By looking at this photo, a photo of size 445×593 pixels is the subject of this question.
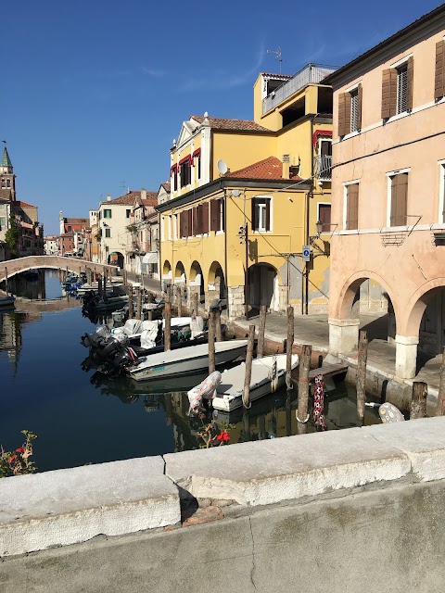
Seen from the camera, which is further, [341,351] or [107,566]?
[341,351]

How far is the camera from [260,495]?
2287mm

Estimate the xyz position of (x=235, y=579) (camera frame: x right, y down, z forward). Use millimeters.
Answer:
(56, 1260, 2230)

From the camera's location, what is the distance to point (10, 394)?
61.7 feet

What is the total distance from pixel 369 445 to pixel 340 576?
26.3 inches

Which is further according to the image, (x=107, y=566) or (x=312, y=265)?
(x=312, y=265)

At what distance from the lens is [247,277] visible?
26656 millimetres

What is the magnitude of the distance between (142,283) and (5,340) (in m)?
18.5

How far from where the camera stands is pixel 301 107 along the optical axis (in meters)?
28.3

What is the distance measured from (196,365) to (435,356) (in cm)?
902

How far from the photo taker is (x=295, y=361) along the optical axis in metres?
18.2

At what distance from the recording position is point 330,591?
7.78 ft

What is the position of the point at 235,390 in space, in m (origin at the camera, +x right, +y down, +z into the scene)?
(0.41, 3.08, 16.41)

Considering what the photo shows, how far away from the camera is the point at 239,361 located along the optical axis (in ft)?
73.0

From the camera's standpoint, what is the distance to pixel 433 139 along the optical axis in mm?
13148

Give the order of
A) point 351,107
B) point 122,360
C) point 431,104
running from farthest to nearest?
point 122,360
point 351,107
point 431,104

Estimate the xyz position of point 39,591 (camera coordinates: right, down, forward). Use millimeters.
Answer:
(-728, 1174, 1993)

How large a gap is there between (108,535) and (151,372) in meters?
18.0

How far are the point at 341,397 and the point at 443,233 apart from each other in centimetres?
642

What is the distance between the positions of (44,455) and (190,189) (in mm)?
22259

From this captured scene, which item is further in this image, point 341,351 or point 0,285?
point 0,285

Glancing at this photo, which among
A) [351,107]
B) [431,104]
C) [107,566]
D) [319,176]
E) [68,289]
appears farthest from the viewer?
[68,289]

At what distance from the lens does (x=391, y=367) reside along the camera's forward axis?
15.5 metres
